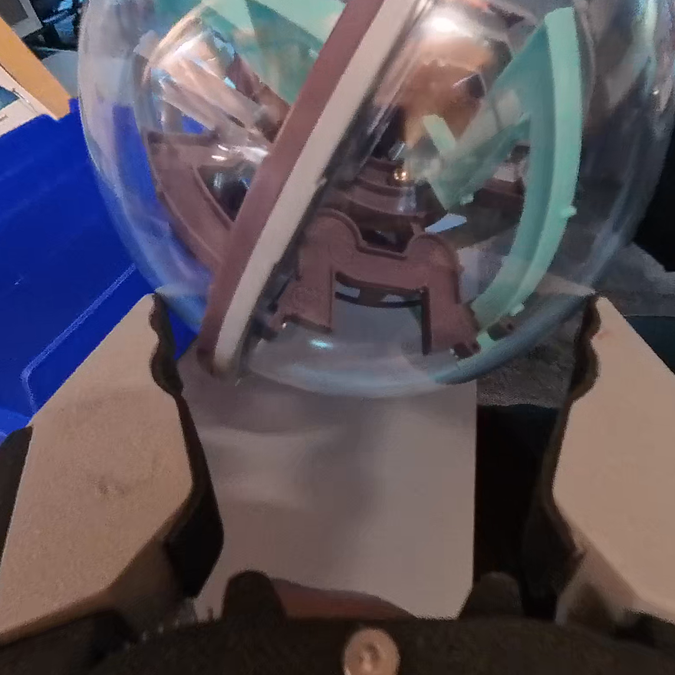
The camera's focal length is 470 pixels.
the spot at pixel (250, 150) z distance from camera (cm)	9.3
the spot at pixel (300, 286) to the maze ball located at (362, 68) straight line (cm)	4.2
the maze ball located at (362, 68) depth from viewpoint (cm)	7.5
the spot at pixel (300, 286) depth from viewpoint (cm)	9.9
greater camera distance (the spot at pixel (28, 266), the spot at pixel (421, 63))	spot at pixel (28, 266)
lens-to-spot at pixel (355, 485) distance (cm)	29.6
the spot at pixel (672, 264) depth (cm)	33.0
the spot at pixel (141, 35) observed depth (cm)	9.9
